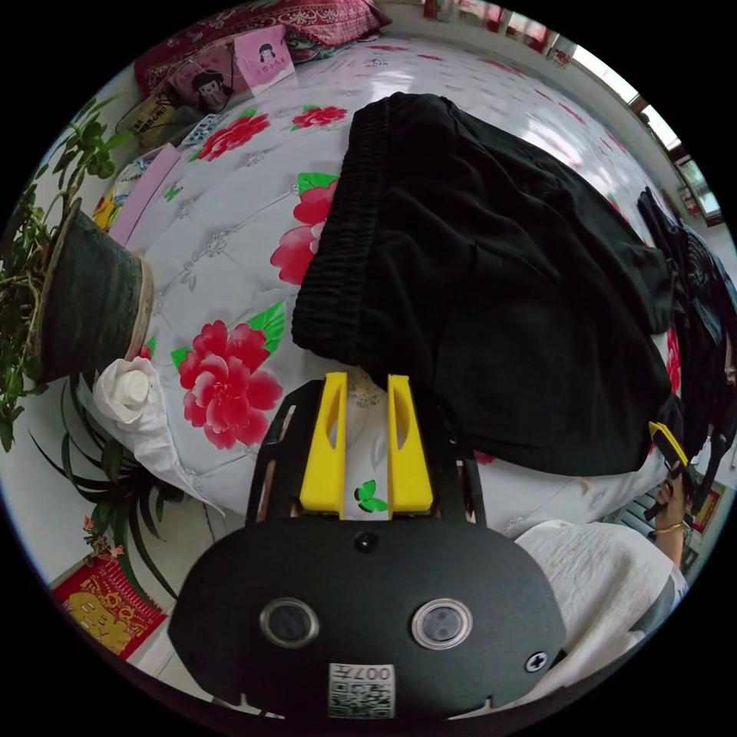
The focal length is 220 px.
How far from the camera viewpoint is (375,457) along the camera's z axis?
0.519 ft

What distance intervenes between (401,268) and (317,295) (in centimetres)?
6.4

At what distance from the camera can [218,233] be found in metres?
0.157

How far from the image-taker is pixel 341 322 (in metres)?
0.145

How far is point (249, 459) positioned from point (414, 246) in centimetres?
21.6

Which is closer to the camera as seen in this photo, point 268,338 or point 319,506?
point 319,506

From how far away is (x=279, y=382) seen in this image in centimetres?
16.1

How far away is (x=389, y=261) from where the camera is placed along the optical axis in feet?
0.462

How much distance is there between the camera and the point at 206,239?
158 mm

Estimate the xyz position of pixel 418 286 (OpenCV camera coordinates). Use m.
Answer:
(0.034, -0.062, 0.142)

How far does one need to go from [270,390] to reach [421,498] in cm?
14.1

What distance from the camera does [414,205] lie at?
0.143 meters

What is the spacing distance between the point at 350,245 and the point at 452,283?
0.081 metres

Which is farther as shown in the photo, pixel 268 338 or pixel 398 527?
pixel 268 338

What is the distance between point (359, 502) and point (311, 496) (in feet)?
0.386

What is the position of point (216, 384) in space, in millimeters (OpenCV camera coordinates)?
(-136, 8, 163)

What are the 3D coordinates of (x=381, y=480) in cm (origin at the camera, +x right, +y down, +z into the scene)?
(0.9, 8.3, 15.8)

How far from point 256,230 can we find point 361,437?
0.207 meters

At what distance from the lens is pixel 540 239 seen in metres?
0.144

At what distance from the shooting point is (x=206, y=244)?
0.158 meters
